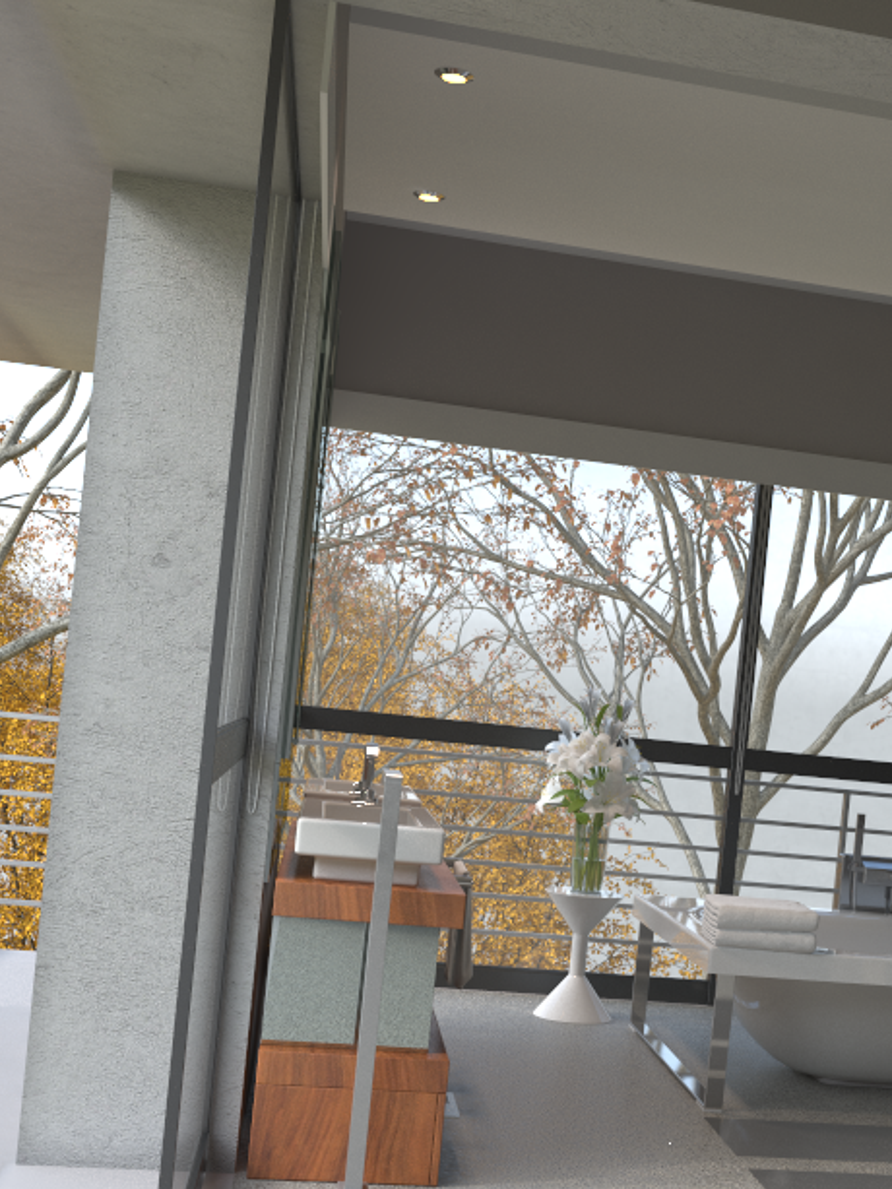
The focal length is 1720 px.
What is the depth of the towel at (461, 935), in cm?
513.3
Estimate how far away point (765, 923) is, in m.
5.296
